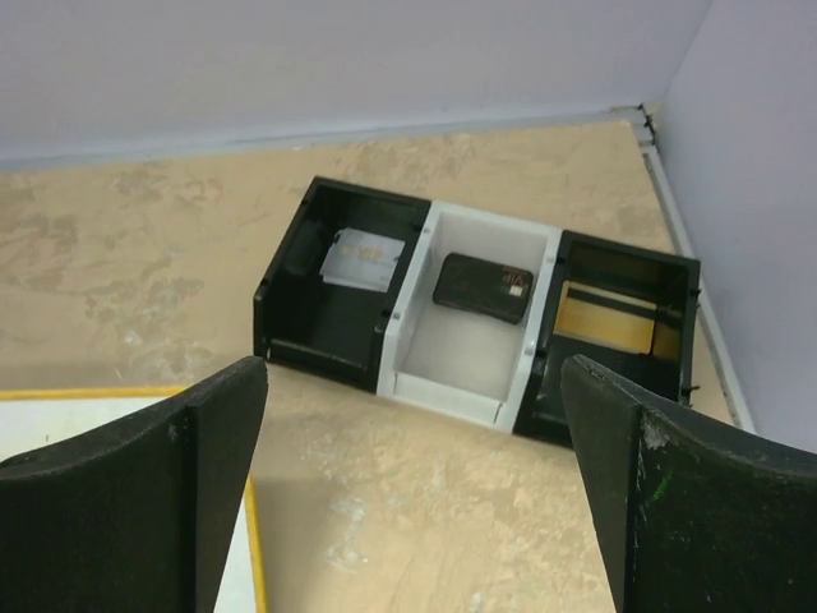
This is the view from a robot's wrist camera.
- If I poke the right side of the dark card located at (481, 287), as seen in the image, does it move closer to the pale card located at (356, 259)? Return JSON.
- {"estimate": "yes"}
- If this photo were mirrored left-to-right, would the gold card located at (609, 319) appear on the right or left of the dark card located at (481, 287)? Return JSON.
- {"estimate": "left"}
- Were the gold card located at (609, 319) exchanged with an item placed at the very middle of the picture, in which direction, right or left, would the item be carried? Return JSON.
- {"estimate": "right"}
